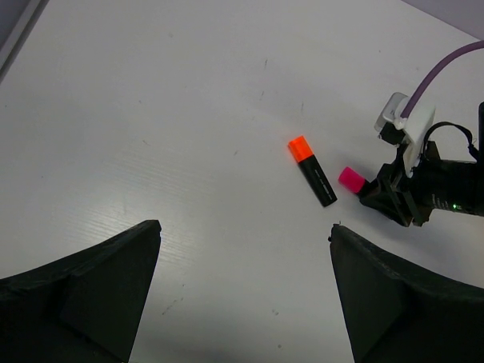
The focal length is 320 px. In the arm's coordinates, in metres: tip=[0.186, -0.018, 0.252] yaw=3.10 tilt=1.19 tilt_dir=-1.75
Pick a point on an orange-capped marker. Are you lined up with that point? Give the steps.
Orange-capped marker: at (301, 151)
Spot straight below the gripper: (189, 263)
Gap right in the image ~ 0.140 m
Gap up in the image ~ 0.153 m
Image right, in the arm's axes = (cos(yaw), sin(yaw)) = (cos(3.10), sin(3.10)) = (-0.999, 0.042)
Image up, in the arm's axes = (-sin(yaw), cos(yaw)) = (-0.042, -0.999)
Move = gap right * image right + gap up * image up = 0.140 * (-0.999, 0.042) + 0.153 * (-0.042, -0.999) = (-0.146, -0.147) m
Target = tip + move = (0.186, -0.018) + (-0.146, -0.147) = (0.040, -0.165) m
Length of the move = sqrt((-0.146)**2 + (-0.147)**2) = 0.207 m
Lined up (within 0.02 m)? 0.207 >= 0.02, so no
